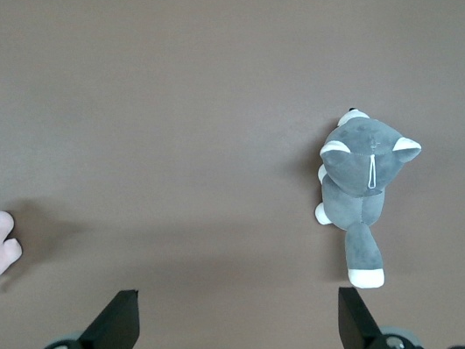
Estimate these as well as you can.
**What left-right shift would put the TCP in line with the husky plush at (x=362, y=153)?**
Estimate: 15.3 cm right.

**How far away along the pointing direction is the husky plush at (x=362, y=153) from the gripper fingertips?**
The husky plush at (x=362, y=153): 30.7 cm.

